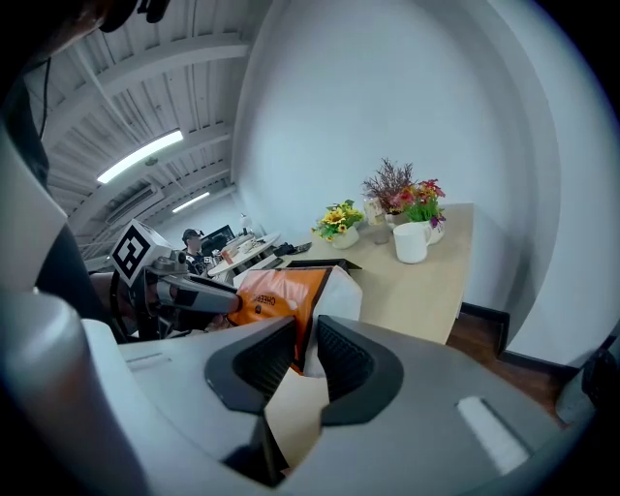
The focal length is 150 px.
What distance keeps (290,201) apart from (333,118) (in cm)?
126.6

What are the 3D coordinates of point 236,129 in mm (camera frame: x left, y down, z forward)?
(1266, -2044, 2010)

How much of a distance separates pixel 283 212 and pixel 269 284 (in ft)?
7.61

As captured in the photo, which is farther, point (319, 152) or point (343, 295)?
point (319, 152)

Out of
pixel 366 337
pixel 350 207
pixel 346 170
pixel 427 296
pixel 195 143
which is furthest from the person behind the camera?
pixel 195 143

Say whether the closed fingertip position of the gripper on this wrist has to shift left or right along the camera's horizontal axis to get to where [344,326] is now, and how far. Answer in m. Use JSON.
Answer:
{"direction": "right", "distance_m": 0.029}

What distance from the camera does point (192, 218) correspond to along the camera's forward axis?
423.8cm

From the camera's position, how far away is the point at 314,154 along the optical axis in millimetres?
1175

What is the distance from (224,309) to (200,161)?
4.56 m

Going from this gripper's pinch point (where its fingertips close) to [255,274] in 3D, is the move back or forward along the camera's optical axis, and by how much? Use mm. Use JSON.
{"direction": "forward", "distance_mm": 50}

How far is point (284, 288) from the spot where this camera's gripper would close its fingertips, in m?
0.03

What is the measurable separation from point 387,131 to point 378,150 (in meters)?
0.13

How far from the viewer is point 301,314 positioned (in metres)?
0.11

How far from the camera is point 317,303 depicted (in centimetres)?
10.8

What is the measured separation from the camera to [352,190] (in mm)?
1071

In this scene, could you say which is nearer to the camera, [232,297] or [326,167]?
[232,297]

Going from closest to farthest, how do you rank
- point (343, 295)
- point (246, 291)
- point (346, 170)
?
point (343, 295)
point (246, 291)
point (346, 170)

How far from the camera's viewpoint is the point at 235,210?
493.7 cm

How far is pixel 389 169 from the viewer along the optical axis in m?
0.45

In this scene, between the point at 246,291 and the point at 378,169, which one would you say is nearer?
the point at 246,291

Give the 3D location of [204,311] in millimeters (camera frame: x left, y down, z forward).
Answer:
(123, 78, 142)

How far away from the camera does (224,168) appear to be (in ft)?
12.17

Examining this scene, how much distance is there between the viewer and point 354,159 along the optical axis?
907mm

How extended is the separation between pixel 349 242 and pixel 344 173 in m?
0.69

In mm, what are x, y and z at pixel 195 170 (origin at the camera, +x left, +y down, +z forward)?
(3177, -2112, 3200)

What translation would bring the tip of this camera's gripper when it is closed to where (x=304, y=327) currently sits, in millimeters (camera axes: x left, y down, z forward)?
(-4, 10, -4)

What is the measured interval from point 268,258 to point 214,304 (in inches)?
33.92
